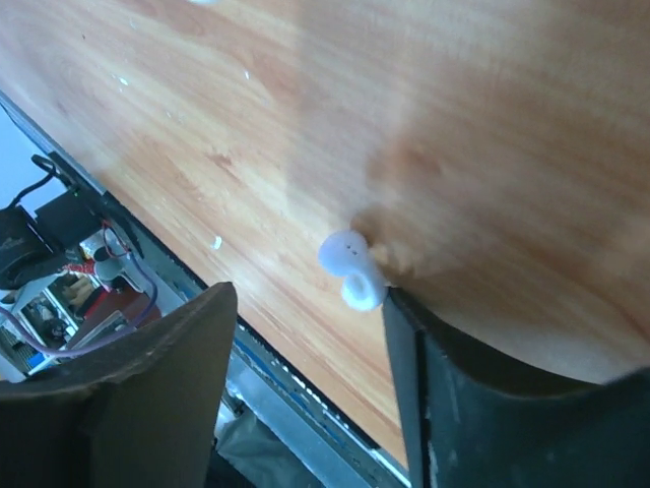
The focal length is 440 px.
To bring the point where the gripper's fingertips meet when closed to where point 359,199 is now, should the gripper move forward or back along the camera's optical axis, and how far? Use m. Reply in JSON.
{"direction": "back", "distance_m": 0.020}

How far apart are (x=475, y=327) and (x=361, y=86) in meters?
0.08

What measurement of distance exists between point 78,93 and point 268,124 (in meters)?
0.22

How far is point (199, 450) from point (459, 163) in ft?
0.32

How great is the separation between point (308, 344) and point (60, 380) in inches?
8.23

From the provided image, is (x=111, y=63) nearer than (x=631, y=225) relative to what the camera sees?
No

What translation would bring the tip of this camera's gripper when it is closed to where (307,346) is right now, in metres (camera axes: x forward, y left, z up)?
(0.128, 0.007, -0.048)

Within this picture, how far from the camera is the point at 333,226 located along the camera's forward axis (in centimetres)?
15.1

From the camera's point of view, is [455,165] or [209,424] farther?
[209,424]

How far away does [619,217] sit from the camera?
0.07 metres

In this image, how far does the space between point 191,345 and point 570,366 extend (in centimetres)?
9.4

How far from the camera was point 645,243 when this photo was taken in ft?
0.24

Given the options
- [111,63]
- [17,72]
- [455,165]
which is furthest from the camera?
[17,72]

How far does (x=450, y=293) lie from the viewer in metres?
0.12

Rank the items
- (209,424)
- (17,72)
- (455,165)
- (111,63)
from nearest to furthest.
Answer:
(455,165), (209,424), (111,63), (17,72)

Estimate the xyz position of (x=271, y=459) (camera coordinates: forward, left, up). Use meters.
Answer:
(0.938, 0.115, -0.462)

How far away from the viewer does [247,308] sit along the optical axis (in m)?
0.33

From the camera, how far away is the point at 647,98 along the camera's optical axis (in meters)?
0.06

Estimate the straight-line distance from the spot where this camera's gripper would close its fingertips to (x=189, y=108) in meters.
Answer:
0.09

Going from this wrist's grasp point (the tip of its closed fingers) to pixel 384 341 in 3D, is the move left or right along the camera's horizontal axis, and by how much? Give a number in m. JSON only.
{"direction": "right", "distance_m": 0.029}

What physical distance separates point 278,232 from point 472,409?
0.14 m

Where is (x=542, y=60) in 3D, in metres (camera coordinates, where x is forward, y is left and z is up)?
(0.067, -0.034, 0.028)

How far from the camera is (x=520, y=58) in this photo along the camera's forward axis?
2.72 inches

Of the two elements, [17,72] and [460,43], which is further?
[17,72]

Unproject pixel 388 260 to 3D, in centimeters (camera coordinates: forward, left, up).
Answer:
(13.9, -2.0, -0.5)

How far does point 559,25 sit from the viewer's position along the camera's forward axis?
2.45 inches

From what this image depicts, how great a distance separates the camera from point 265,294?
270mm
